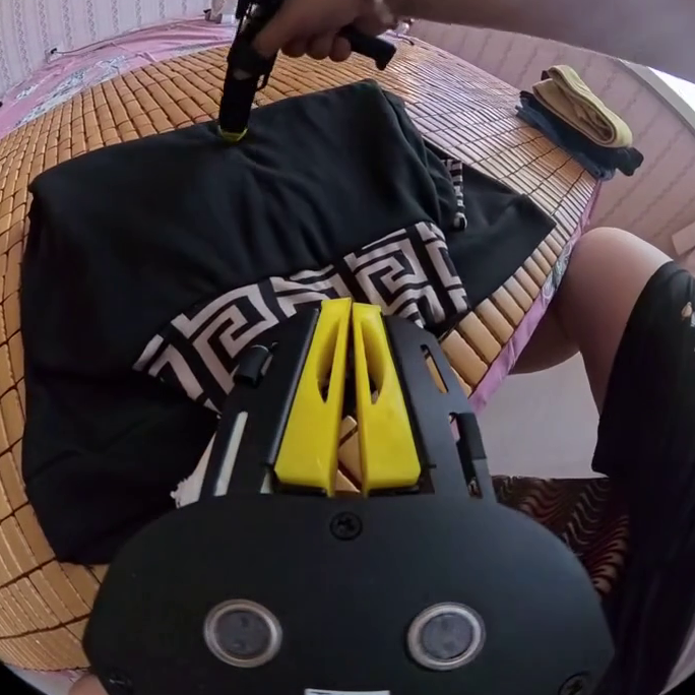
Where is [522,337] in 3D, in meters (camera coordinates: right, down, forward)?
(0.182, -0.005, 0.266)

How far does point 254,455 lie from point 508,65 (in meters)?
2.08

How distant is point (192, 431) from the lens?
0.553 feet

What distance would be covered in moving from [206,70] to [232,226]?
1.743 feet

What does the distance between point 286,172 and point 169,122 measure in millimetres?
255

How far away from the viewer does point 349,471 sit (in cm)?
17.4

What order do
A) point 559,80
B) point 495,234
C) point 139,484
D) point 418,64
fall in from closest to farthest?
point 139,484, point 495,234, point 559,80, point 418,64

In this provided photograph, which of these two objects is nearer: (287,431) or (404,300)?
(287,431)

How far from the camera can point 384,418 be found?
0.257 feet

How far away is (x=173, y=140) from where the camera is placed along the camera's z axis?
0.26m

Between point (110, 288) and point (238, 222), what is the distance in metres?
0.13

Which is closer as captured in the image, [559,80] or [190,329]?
[190,329]

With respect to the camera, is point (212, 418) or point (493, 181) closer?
point (212, 418)

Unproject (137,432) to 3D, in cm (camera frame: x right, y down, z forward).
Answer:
(-13.9, 6.2, 16.0)

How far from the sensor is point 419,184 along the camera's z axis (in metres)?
0.26

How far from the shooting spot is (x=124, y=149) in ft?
0.81

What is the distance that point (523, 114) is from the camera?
1.690ft

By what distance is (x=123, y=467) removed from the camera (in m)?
0.15

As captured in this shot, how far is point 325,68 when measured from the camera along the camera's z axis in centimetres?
44.5

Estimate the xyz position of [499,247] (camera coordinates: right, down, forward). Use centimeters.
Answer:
(16.8, -10.6, 27.6)

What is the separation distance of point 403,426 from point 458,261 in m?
0.23

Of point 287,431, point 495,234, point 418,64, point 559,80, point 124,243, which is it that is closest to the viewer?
point 287,431

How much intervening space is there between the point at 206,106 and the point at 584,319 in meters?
0.67
